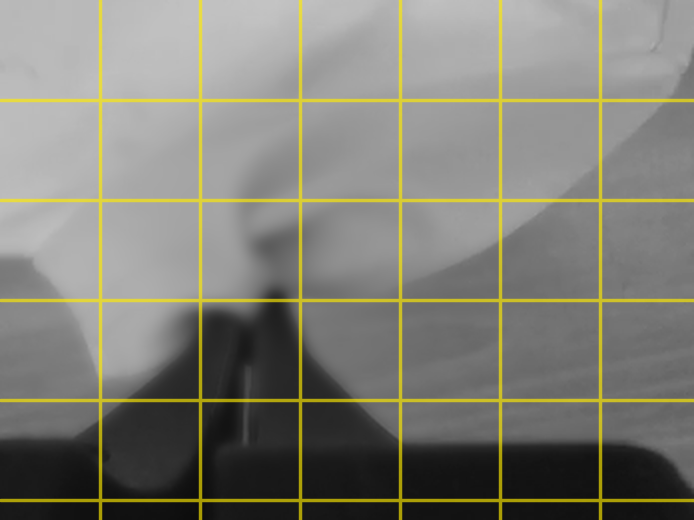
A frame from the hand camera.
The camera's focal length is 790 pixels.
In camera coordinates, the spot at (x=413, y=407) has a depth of 25.3 cm.
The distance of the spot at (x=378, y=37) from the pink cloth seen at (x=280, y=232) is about 7.2 cm.
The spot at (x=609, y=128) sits 21.9 cm from the camera.
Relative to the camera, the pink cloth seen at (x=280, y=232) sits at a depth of 17.8 cm.
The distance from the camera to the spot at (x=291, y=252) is 17.7 cm.
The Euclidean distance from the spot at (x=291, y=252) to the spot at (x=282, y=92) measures 6.5 cm.
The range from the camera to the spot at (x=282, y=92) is 22.3 cm.
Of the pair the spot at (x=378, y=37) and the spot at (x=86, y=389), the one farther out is the spot at (x=86, y=389).
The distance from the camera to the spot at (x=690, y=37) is 21.0 cm.
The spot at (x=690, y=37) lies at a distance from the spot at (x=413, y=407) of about 13.4 cm.
